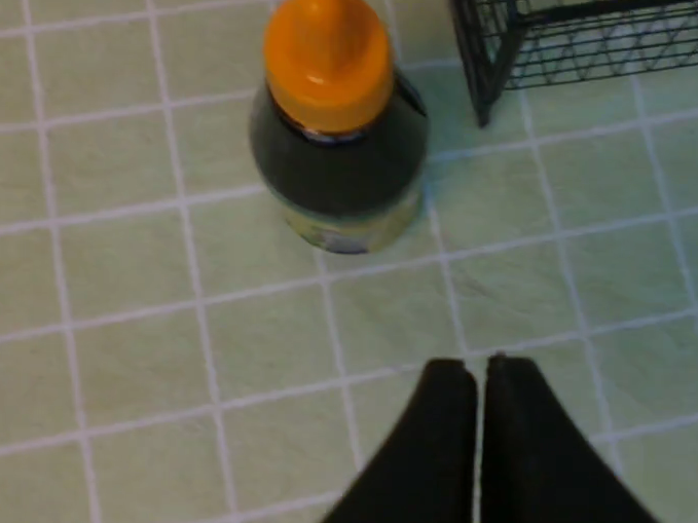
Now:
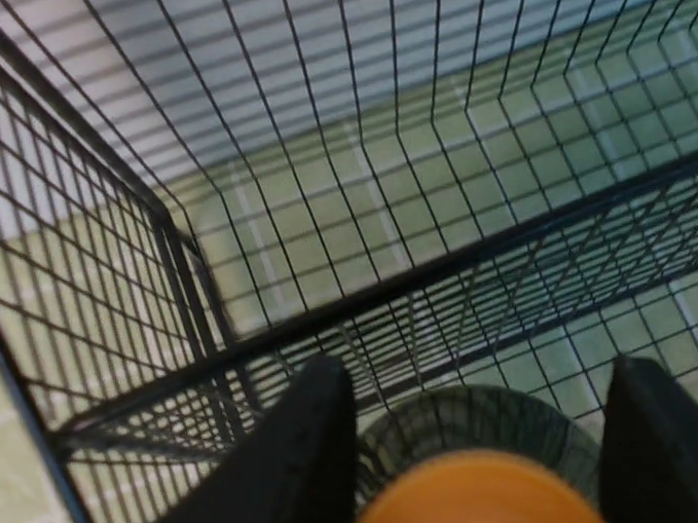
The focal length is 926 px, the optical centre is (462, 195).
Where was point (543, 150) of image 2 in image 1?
out of view
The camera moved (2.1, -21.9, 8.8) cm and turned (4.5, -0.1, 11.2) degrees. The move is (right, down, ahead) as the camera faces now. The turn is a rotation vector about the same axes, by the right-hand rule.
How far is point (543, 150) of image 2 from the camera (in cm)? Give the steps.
Match in image 1: out of view, so can't triangulate
Estimated depth ~ 37.5 cm
